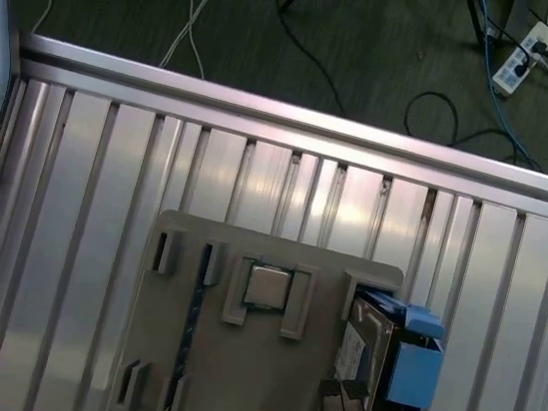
After a quarter turn clockwise, is the square chip at column 267, row 284 below or above the disk? Above.
A box must be placed so both the disk and the square chip at column 267, row 284 are to its left in the image. Which one should it sit just beside, the disk or the square chip at column 267, row 284? The disk.
